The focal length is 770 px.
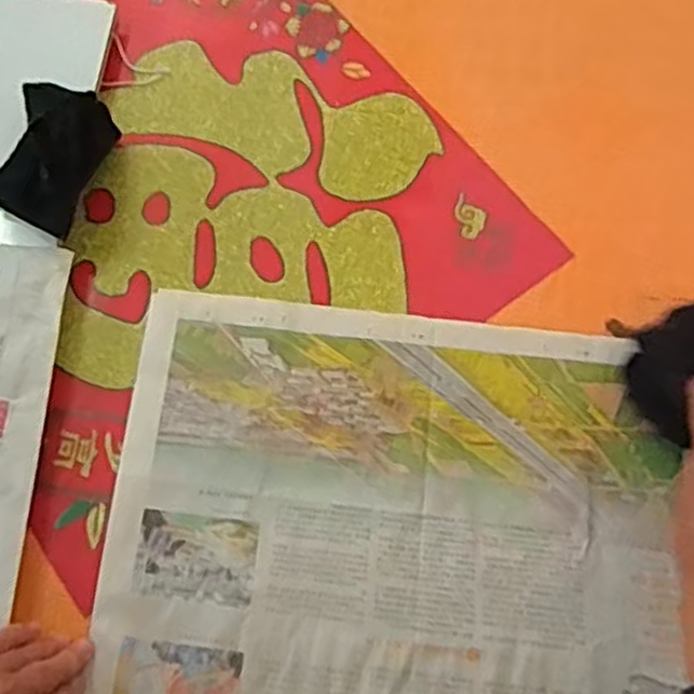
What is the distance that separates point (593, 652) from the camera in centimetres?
48.3

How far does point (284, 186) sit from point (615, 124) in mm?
261

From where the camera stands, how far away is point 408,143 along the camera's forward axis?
598 mm

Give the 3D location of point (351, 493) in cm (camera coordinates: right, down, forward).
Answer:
(0.2, 9.4, 50.7)

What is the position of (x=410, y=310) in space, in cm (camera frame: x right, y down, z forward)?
(4.4, -2.7, 55.3)

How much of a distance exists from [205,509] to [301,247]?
0.653 feet

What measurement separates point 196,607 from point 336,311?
214 mm

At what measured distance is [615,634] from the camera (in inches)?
19.17

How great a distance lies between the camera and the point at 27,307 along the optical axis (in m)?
0.512

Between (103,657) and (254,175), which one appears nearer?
(103,657)

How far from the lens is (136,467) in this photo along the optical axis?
19.67 inches

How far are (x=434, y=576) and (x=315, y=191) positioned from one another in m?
0.284

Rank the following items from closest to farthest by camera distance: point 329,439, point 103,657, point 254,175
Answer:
point 103,657, point 329,439, point 254,175

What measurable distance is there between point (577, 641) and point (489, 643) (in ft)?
0.171

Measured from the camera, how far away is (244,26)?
2.061 feet

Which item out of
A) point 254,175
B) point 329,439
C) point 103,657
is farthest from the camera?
point 254,175

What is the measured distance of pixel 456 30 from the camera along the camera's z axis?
637 millimetres

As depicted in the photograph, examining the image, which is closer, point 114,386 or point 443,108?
point 114,386

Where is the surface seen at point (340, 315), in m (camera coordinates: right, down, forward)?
(-0.005, -0.023, 0.544)

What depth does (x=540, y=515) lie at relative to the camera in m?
0.510

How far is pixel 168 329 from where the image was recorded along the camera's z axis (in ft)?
1.751

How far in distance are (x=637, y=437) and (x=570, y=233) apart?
0.153 meters

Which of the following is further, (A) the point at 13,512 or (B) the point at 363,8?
(B) the point at 363,8
